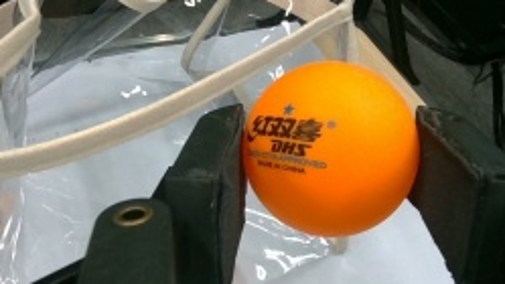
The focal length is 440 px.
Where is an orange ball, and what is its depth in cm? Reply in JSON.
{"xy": [331, 140], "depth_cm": 8.5}
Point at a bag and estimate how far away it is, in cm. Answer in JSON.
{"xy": [53, 100], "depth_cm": 40.4}
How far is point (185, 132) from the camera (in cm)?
41.1
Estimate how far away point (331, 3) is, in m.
0.359
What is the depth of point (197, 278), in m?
0.074
